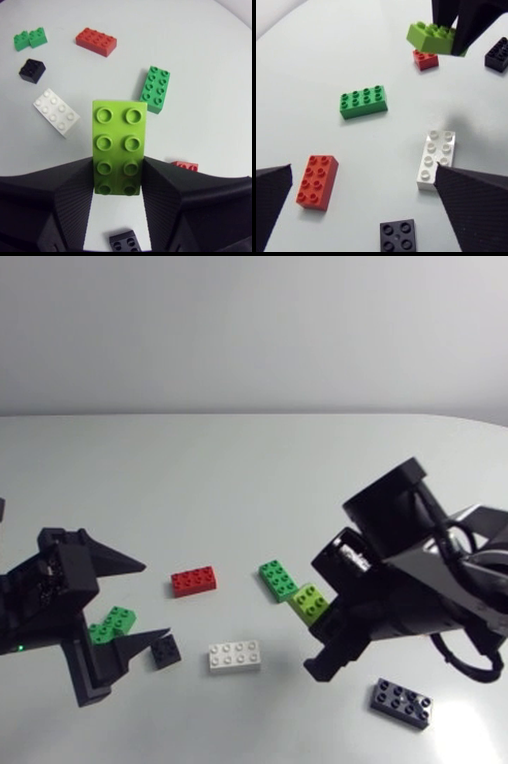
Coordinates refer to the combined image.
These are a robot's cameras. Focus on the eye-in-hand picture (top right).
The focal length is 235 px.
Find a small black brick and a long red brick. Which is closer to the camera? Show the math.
Small black brick: pixel (398, 237), depth ≈ 18.2 cm
Long red brick: pixel (317, 182), depth ≈ 24.6 cm
Comparison: 18.2 < 24.6
Closer to the camera: small black brick
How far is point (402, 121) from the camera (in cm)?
29.4
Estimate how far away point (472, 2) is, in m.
0.174
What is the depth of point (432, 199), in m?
0.214
